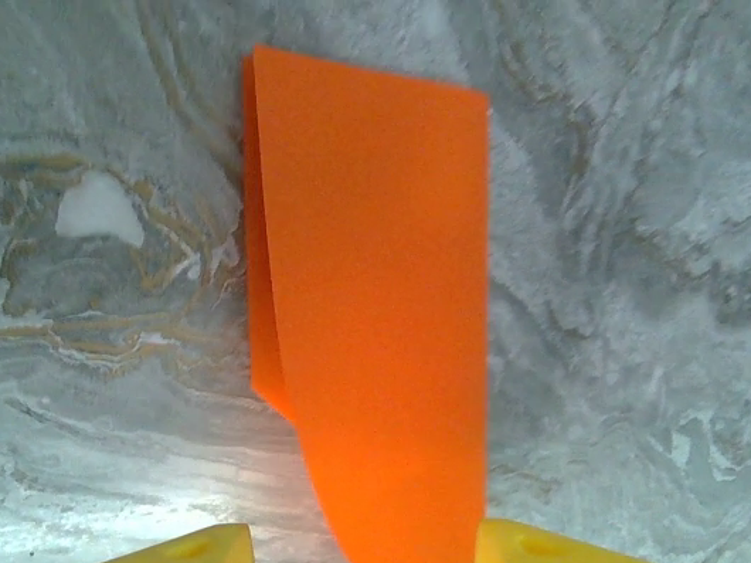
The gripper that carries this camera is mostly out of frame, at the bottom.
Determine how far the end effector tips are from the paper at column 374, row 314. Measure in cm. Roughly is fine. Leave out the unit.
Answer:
11
